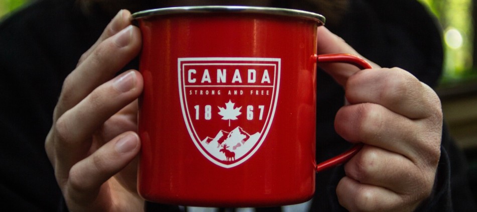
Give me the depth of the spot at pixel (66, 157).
40.0 cm.

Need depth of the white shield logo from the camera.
33.8 cm.

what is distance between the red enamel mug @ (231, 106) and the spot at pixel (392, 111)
8.9 cm.

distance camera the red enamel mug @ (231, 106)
33.8 cm.

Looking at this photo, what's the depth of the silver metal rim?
33.6 cm.

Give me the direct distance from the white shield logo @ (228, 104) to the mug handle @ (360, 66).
8.0 cm.

